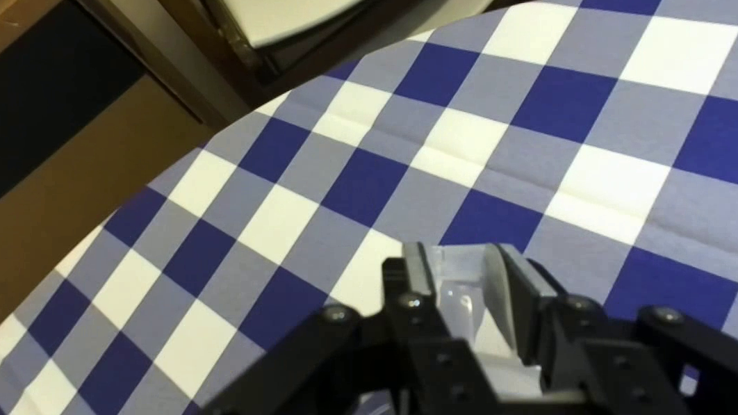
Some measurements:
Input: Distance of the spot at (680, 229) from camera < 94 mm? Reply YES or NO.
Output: NO
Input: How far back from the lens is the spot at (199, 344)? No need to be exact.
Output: 308 mm
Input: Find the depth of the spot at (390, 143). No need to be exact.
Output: 322 mm
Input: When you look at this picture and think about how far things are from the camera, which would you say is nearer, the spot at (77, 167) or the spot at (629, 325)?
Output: the spot at (629, 325)
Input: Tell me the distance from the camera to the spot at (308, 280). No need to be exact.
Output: 298 mm
